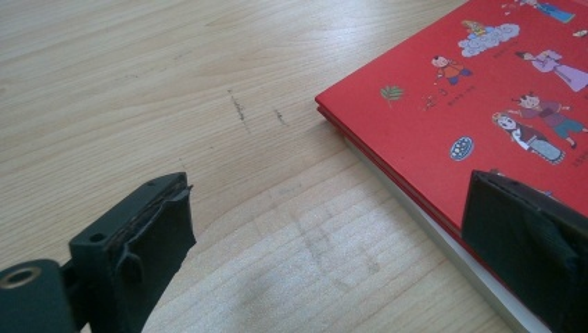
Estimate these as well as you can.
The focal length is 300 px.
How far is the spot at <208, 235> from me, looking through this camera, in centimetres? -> 15.1 centimetres
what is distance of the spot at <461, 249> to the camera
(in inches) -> 5.0 inches
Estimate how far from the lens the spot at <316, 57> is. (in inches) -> 8.4 inches
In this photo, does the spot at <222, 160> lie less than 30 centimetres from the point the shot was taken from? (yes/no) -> Yes
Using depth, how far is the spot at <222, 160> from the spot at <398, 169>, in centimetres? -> 9.6 centimetres
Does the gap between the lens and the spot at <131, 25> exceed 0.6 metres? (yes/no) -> No
